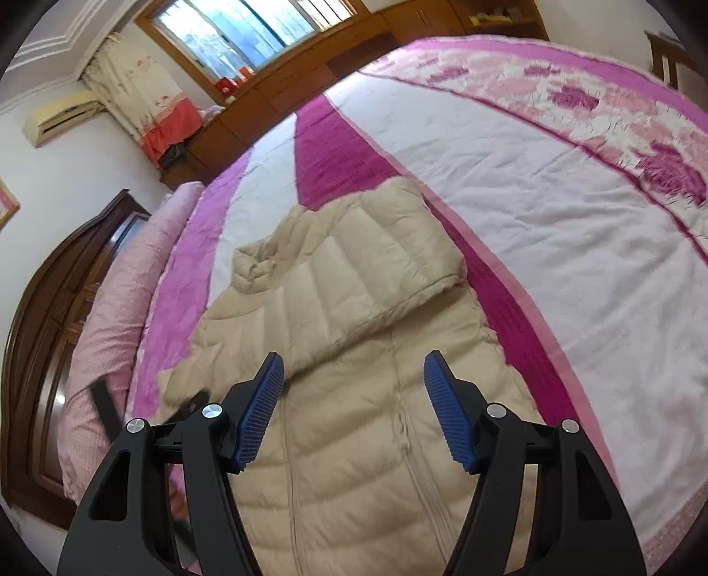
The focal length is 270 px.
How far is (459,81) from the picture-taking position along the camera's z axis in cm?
44.9

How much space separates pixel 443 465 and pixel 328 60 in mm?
2281

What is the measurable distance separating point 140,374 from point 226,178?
1.004m

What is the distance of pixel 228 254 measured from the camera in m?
0.583

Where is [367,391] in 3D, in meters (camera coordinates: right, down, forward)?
(0.013, 0.084, 0.216)

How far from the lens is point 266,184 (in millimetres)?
707

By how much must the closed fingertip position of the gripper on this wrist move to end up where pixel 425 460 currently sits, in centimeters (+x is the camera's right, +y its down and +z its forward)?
(5.0, 8.1, 2.8)

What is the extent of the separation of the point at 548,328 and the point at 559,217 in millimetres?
114

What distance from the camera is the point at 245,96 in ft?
5.142

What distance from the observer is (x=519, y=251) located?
0.706ft

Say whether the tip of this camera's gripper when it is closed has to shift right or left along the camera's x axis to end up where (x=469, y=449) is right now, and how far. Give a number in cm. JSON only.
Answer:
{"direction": "right", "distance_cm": 3.3}

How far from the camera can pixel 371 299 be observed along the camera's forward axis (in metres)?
0.243

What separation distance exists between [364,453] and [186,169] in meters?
2.460

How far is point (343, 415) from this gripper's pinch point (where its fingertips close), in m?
0.111

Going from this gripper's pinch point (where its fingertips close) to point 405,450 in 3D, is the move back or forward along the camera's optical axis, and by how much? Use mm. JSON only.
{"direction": "forward", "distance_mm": 41}

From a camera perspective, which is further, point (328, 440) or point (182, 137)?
point (182, 137)

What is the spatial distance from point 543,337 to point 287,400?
0.246 meters

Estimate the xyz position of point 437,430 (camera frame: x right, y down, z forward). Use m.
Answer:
(0.059, 0.097, 0.165)

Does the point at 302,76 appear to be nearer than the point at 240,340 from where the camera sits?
No

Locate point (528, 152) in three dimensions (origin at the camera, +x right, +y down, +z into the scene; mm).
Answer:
(221, -171, 257)

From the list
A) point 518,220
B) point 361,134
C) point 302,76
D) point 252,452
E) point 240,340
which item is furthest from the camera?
point 302,76

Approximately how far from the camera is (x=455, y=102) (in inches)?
15.97

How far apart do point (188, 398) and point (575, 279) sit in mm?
462

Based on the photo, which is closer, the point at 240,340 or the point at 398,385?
the point at 398,385

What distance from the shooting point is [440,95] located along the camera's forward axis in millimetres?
448

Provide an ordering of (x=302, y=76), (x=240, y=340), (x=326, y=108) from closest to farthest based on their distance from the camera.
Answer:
(x=240, y=340) < (x=326, y=108) < (x=302, y=76)

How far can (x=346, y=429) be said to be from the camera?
0.679 ft
